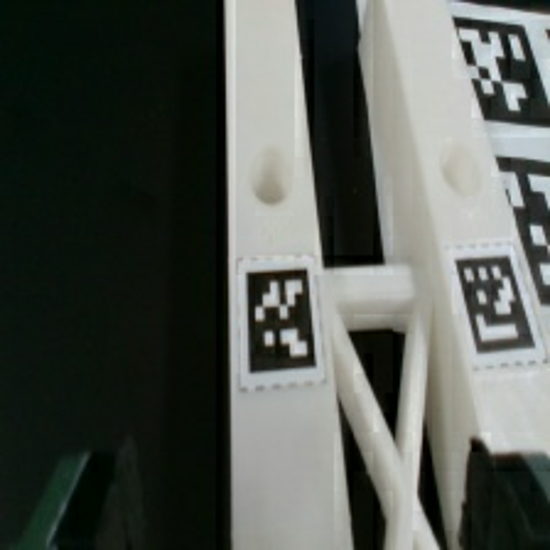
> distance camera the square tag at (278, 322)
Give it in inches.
4.4 inches
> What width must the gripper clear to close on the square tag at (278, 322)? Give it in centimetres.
2.3 centimetres
